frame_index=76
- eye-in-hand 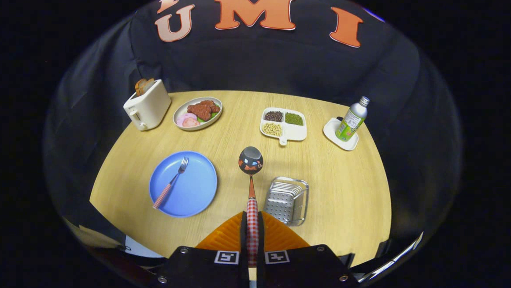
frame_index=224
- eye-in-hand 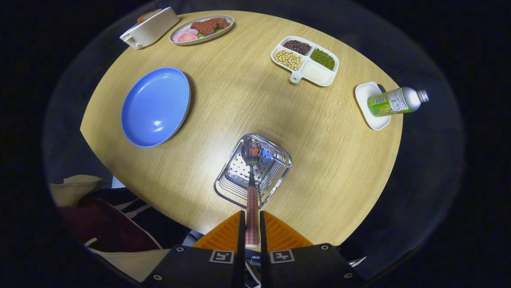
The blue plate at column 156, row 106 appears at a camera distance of 26 centimetres.
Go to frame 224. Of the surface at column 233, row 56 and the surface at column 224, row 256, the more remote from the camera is the surface at column 233, row 56.
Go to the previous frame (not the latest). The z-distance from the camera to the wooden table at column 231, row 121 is 50 centimetres.
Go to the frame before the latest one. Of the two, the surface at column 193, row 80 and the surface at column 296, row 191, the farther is the surface at column 193, row 80.
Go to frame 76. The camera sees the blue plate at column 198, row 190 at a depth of 32 centimetres.
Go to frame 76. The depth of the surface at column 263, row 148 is 42 centimetres.
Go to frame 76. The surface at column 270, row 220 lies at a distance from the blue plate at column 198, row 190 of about 27 centimetres.
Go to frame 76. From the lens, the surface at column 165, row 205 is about 28 centimetres away.
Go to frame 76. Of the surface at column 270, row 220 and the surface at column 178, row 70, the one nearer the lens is the surface at column 270, row 220.
